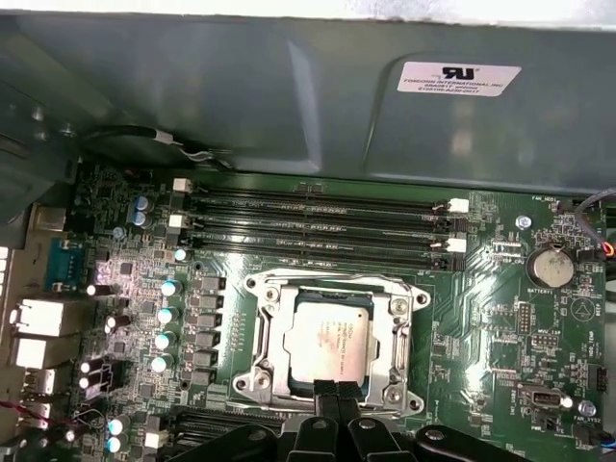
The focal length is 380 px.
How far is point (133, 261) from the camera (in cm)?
22.2
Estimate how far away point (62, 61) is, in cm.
12.1
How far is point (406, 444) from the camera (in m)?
0.10
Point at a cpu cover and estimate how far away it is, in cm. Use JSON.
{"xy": [276, 332], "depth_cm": 20.4}
